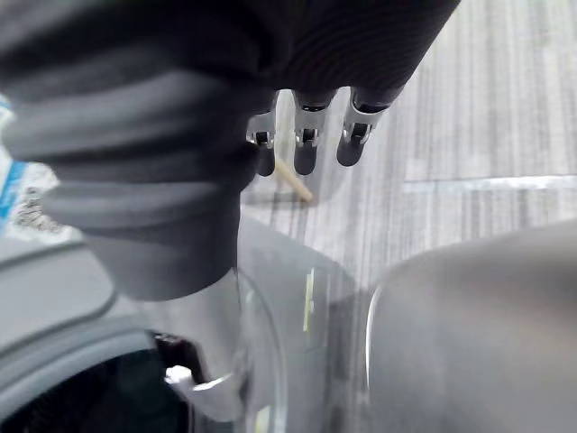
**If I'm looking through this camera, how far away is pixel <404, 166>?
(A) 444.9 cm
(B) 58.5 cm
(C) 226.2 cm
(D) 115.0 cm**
B

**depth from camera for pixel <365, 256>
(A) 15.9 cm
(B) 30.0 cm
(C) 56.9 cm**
C

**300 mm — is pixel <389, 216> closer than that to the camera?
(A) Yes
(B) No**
B

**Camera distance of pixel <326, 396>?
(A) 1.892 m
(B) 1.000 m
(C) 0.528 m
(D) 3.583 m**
C

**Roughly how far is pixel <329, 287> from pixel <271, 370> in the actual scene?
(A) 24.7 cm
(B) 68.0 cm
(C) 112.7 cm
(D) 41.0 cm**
A

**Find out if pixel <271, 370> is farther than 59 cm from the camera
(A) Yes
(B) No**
B

